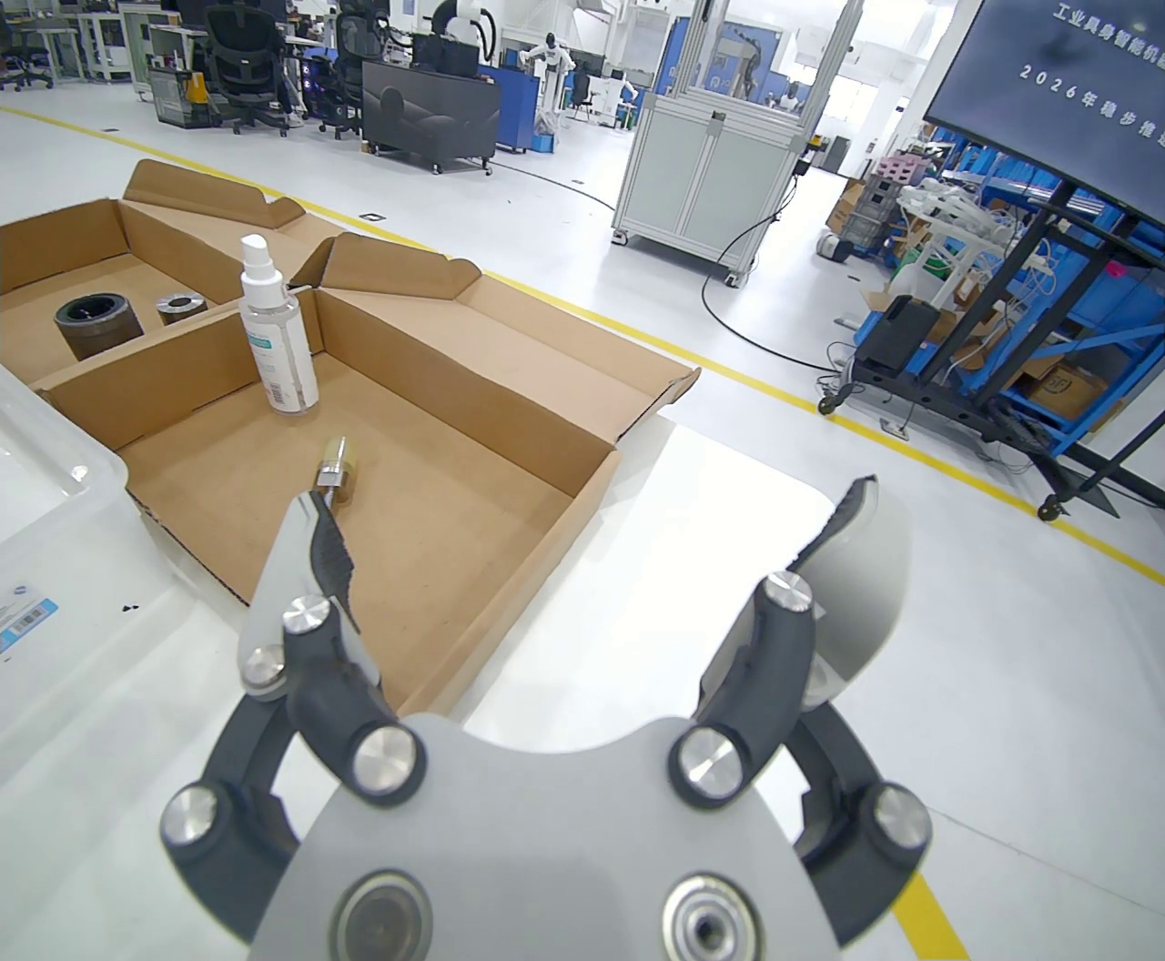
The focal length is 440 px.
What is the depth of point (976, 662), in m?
1.037
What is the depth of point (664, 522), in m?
0.377
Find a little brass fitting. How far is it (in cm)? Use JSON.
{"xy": [334, 463], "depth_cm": 32.5}
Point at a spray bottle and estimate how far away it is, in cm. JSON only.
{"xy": [277, 338], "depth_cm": 32.7}
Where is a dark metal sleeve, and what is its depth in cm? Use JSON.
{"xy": [94, 324], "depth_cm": 31.0}
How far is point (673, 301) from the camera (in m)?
2.312
